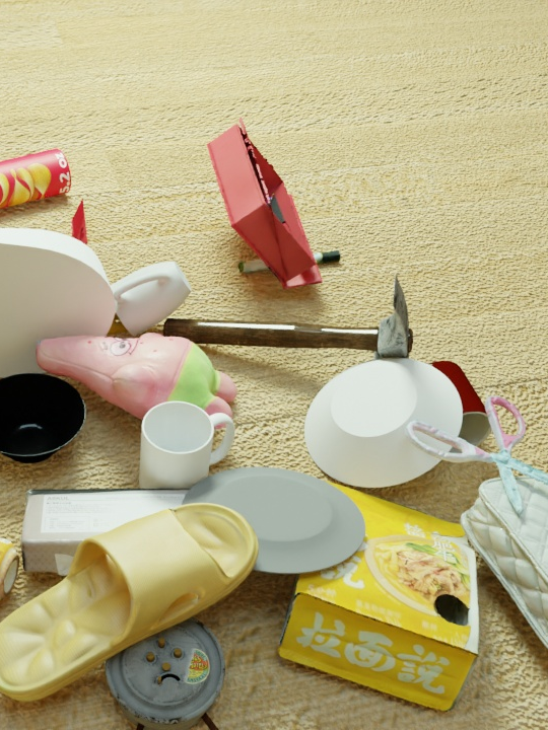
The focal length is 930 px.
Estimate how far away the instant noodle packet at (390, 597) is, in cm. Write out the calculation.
Opposite edges: (294, 588), (478, 651)
Actual size across the line of sight ≈ 18.9 cm
Size in pixels = √((478 − 294)² + (651 − 588)²) = 194 px
Depth = focal length × actual size / size in pixels = 930 × 18.9 / 194 = 90.6 cm
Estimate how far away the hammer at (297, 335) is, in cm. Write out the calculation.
Opposite edges: (163, 333), (403, 289)
Actual size across the line of sight ≈ 28.5 cm
Size in pixels = √((403 − 163)² + (333 − 289)²) = 244 px
Depth = focal length × actual size / size in pixels = 930 × 28.5 / 244 = 108.6 cm
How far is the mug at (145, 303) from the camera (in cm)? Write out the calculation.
Opposite edges: (116, 315), (185, 275)
Actual size across the line of sight ≈ 9.8 cm
Size in pixels = √((185 − 116)² + (315 − 275)²) = 80 px
Depth = focal length × actual size / size in pixels = 930 × 9.8 / 80 = 113.9 cm
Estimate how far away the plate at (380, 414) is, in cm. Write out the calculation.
Opposite edges: (304, 423), (462, 423)
Actual size across the line of sight ≈ 17.4 cm
Size in pixels = 462 − 304 = 158 px
Depth = focal length × actual size / size in pixels = 930 × 17.4 / 158 = 102.4 cm
